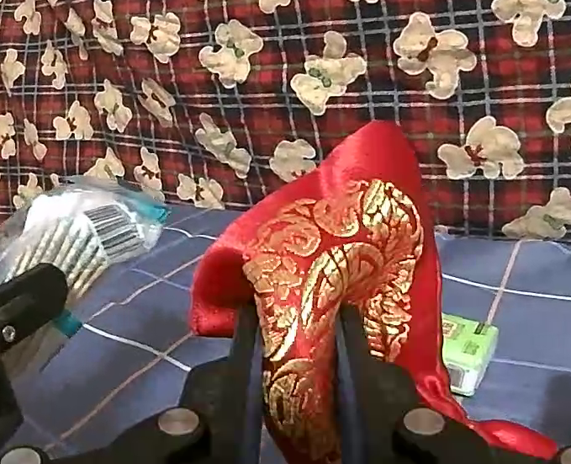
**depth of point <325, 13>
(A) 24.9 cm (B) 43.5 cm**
B

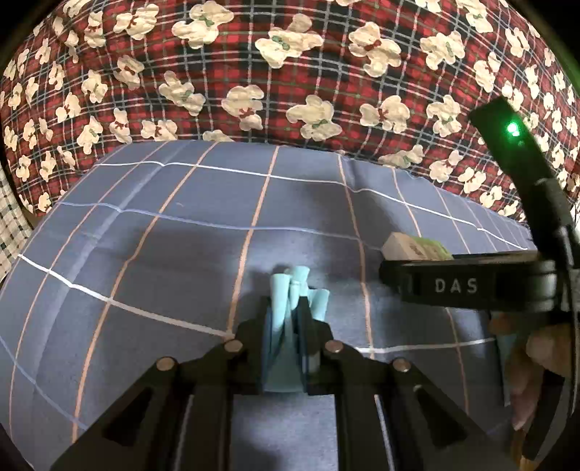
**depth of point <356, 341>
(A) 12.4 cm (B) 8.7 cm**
A

